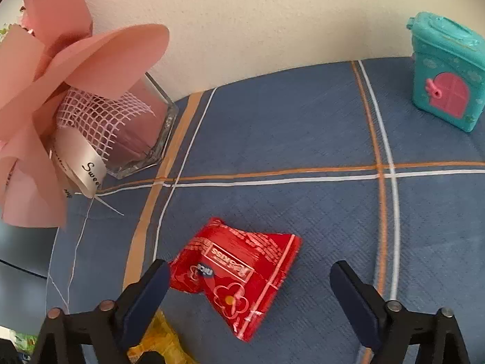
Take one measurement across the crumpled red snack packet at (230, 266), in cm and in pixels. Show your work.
Physical span ≈ 6.3 cm
Opposite edges: (188, 242), (277, 292)
Span in the image = √((277 - 188)² + (292 - 242)²) = 102 px
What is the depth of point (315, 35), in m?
0.180
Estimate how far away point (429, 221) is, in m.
0.103
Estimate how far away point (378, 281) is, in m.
0.106
